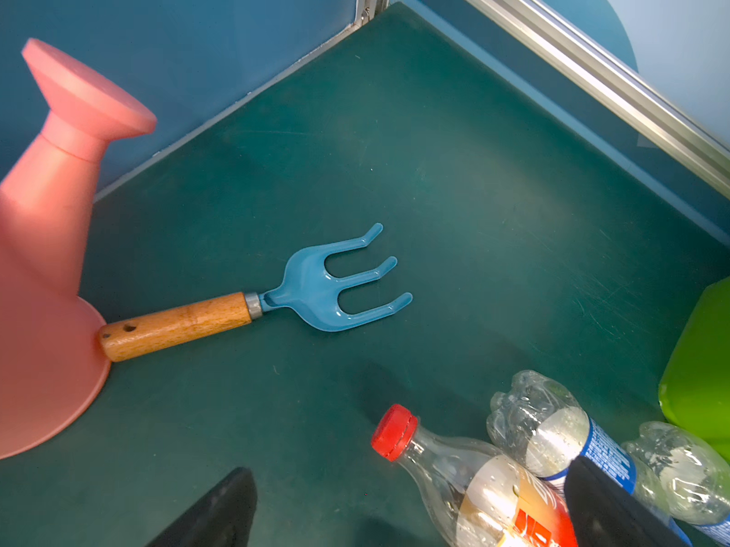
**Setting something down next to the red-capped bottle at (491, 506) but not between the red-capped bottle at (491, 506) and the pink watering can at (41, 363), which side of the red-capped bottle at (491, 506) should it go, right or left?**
right

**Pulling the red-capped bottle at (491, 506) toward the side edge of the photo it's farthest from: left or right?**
left

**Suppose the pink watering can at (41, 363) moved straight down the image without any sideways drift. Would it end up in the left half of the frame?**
yes

